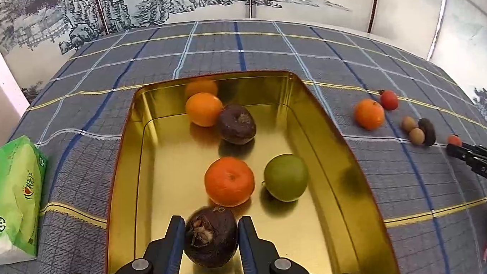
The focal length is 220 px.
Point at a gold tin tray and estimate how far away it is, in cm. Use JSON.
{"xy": [333, 230], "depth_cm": 15.9}
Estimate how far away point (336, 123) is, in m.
0.234
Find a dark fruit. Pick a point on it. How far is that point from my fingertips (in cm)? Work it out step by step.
Where the fingertips would meet: at (211, 224), depth ~ 13.1 cm
Dark fruit: at (210, 245), depth ~ 11.1 cm
Ahead = object depth - fingertip depth = 11.1 - 13.1 = -2.0 cm
Right of the fingertips ~ -0.1 cm
Down from the fingertips ~ 0.7 cm
Total distance = sqrt(ahead**2 + right**2 + down**2) = sqrt((-2.0)**2 + (-0.1)**2 + 0.7**2) = 2.1 cm
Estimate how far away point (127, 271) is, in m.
0.070
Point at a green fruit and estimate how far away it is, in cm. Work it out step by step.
Pixel: (285, 171)
Opposite edges: (286, 154), (286, 201)
Size in pixels = 201 - 154 = 47 px
Physical size ~ 3.7 cm
Distance = focal length * physical size / size in pixels = 220 * 3.7 / 47 = 17.3 cm
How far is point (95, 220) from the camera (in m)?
0.171
